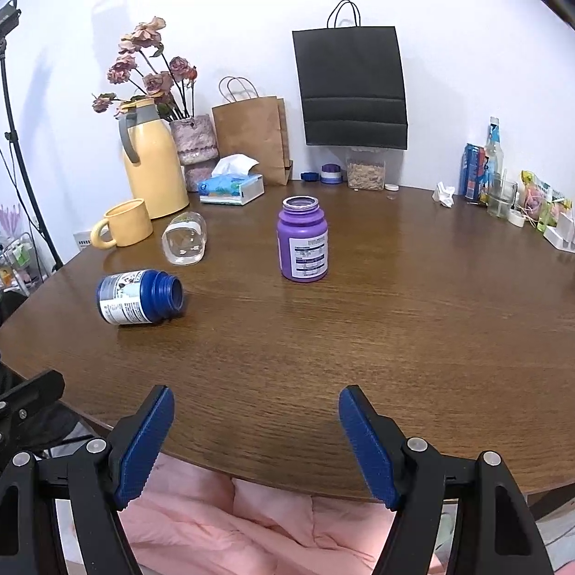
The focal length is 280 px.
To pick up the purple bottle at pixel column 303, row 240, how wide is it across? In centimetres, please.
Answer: 6.0
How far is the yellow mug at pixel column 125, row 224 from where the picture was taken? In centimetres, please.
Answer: 51.4
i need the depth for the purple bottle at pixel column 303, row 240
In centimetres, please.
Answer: 31.5
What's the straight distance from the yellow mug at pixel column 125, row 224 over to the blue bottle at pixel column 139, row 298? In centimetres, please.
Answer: 31.0
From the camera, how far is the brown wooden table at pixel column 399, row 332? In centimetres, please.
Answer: 26.8
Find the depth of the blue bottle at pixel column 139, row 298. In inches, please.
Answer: 11.5
